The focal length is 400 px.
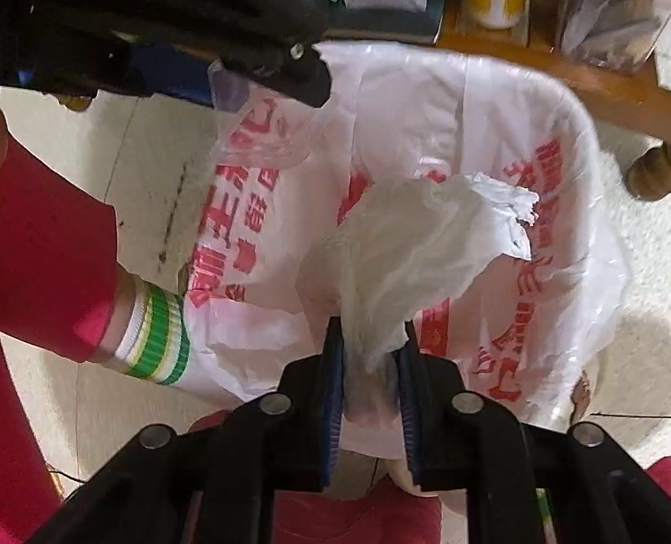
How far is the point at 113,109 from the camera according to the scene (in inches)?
22.60

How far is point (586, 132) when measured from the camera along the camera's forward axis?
0.588 ft

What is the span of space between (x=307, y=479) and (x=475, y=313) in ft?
0.977

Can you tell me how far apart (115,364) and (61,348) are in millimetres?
48

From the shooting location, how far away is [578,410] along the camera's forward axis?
29.0 centimetres

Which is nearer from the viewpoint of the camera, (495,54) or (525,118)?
(525,118)

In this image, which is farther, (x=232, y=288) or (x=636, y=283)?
(x=636, y=283)

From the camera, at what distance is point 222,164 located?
0.235 metres

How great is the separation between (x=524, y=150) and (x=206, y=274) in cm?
23.2

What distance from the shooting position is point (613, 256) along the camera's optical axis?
0.185 meters

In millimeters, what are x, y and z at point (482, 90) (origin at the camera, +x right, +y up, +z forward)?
(90, 111, 212)

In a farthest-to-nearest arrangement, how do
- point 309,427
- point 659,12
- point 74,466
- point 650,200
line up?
point 74,466 > point 650,200 > point 659,12 > point 309,427

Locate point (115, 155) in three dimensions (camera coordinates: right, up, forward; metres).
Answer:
(-0.369, 0.181, 0.558)

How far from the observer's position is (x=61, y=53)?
87mm

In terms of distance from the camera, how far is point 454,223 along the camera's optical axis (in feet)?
0.400

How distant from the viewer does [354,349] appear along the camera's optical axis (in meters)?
0.109

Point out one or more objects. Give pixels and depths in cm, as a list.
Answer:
- crumpled white tissue (429, 239): 11.8 cm

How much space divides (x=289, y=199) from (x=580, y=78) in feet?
0.826
